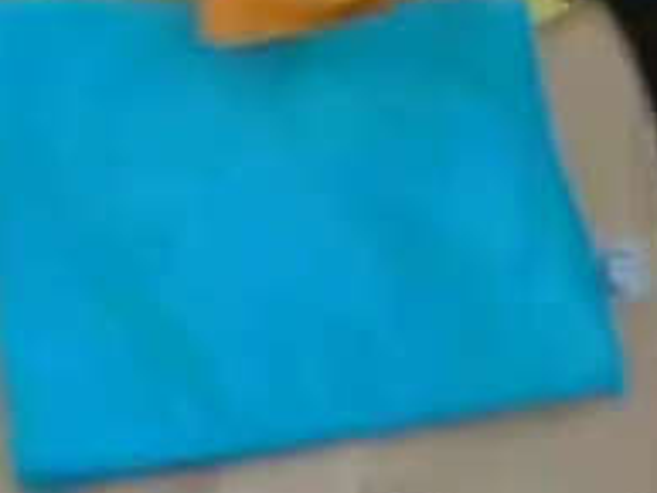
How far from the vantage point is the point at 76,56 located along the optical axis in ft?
1.272

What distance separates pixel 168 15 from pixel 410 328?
138mm

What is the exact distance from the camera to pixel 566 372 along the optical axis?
35.3 centimetres

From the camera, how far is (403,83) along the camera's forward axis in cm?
39.6

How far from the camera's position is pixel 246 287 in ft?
1.180

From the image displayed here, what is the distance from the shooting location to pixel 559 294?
36.5cm

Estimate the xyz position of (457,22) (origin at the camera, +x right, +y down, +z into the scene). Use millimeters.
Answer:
(48, -81, 410)

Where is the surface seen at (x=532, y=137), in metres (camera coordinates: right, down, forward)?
(0.073, -0.038, 0.391)

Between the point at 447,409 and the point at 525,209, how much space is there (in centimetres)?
7.8

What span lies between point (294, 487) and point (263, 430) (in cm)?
2.0

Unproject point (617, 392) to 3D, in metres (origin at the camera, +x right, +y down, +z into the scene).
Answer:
(0.095, 0.048, 0.354)

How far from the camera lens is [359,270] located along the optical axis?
1.197 ft

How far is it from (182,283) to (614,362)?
142 millimetres

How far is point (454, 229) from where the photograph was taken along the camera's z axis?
373mm

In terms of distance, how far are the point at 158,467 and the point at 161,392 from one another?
0.90 inches

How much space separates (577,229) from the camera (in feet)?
1.238

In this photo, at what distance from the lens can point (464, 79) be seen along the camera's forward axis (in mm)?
399
